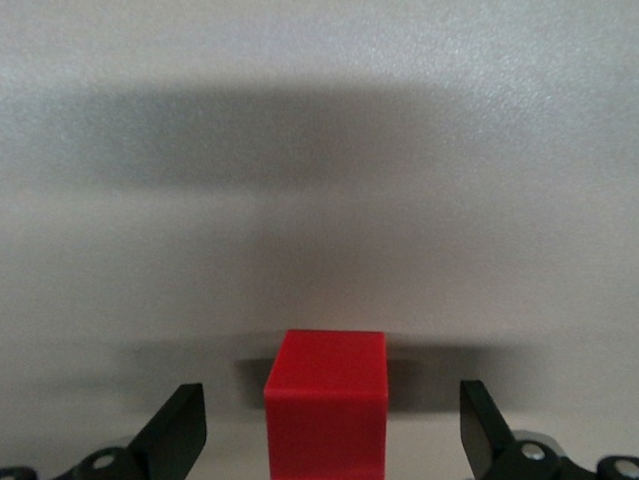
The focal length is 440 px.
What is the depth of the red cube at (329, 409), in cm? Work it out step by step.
Actual size ≈ 3.6 cm
Edge pixels: (264, 408), (386, 411)
Size in pixels = √((386 - 264)² + (411 - 408)²) = 122 px
Depth = focal length · actual size / size in pixels = 440 · 3.6 / 122 = 13.0 cm
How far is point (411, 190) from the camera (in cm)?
13.8
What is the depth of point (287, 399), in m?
0.126
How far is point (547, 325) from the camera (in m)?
0.150
